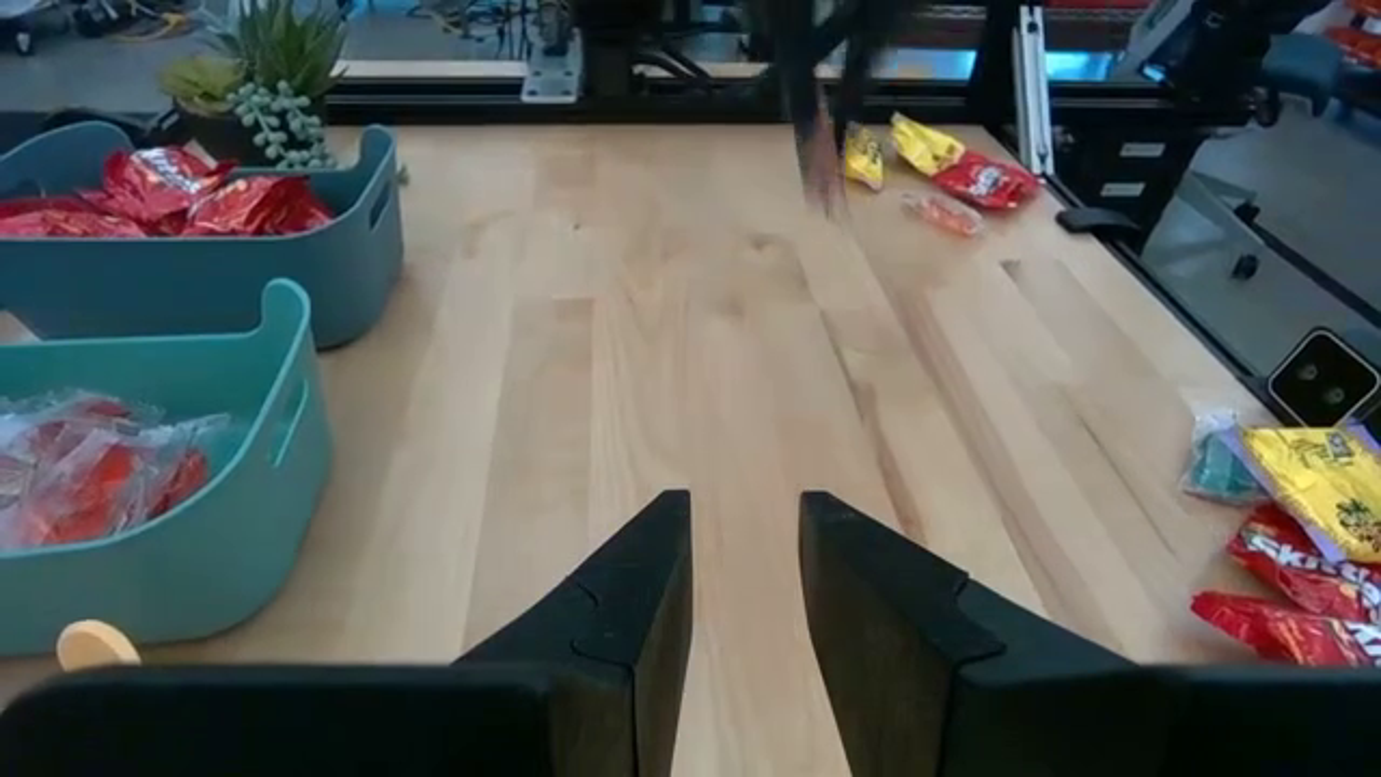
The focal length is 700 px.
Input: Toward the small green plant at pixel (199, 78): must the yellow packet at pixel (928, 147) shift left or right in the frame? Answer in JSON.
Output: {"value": "left"}
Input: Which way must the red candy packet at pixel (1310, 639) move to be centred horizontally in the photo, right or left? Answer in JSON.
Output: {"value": "left"}
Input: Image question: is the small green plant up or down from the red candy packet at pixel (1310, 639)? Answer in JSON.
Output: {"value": "up"}
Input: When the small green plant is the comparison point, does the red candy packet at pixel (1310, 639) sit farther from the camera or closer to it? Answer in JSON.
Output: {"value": "closer"}
